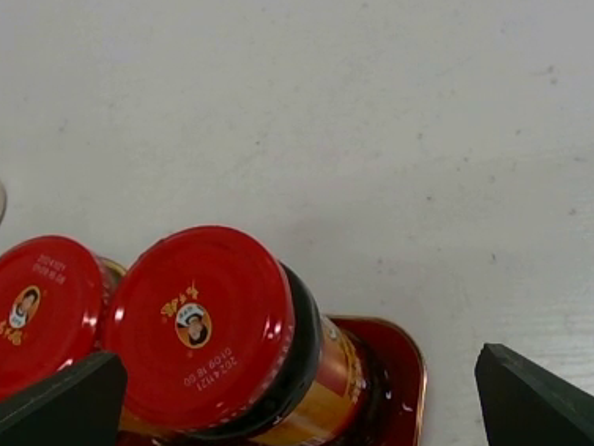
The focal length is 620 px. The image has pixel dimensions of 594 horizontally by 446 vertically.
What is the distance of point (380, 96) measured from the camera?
0.375 meters

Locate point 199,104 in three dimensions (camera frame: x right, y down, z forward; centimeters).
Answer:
(-6.6, -7.9, 43.0)

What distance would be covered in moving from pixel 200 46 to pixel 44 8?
0.614 ft

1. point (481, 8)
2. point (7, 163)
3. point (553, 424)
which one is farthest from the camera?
point (7, 163)

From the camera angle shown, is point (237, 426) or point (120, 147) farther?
point (120, 147)

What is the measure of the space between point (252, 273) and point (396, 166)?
181 mm

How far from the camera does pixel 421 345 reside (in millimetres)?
299

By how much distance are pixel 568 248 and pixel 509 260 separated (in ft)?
0.091

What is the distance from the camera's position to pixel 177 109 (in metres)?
0.436

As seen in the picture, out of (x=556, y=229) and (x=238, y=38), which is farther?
(x=238, y=38)

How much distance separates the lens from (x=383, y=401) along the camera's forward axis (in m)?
0.278

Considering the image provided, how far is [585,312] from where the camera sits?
27.7cm

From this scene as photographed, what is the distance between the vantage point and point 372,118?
370mm

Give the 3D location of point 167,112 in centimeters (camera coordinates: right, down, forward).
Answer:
(-8.8, -7.5, 43.9)

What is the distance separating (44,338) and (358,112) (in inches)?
9.14

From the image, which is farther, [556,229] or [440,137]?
[440,137]

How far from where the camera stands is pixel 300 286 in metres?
0.203

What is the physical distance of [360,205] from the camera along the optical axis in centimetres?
34.8

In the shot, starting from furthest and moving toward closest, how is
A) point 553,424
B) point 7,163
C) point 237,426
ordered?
1. point 7,163
2. point 237,426
3. point 553,424

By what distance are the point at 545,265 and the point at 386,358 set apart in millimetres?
89

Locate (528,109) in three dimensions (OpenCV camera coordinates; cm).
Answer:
(12.5, -6.1, 33.5)

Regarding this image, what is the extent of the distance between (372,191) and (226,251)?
0.167 m

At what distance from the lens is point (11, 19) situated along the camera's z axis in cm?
56.7
